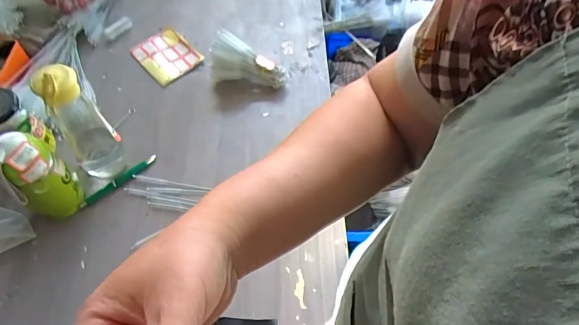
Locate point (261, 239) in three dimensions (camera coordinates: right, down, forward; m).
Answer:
(-0.018, 0.048, 0.254)

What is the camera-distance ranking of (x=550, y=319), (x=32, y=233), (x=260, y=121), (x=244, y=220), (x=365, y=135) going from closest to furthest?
(x=550, y=319)
(x=244, y=220)
(x=365, y=135)
(x=32, y=233)
(x=260, y=121)

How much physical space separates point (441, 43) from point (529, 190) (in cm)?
14.1

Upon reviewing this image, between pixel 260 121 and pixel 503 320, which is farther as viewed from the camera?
pixel 260 121

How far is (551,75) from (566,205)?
5.3 cm

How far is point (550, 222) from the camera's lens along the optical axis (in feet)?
0.45

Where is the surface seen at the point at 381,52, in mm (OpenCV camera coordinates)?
(176, -210, 780)

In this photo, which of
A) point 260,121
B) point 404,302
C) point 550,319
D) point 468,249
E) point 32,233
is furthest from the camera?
point 260,121

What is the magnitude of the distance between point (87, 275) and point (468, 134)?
558 mm

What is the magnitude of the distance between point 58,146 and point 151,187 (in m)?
0.18

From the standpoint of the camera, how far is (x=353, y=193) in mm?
315

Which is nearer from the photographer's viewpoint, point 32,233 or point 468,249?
point 468,249

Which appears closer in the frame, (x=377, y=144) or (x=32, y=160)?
(x=377, y=144)

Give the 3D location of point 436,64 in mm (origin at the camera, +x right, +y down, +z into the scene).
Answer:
(96, -63, 264)

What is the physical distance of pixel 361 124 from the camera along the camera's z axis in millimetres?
314

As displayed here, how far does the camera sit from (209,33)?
2.699ft

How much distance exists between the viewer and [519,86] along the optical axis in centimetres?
16.9

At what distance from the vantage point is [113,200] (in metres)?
0.63

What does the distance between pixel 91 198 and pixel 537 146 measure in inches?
24.79

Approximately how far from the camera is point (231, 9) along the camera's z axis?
2.872ft

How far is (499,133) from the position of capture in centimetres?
17.0

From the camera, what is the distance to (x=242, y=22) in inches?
33.68

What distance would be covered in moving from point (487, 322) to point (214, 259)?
13.4 centimetres
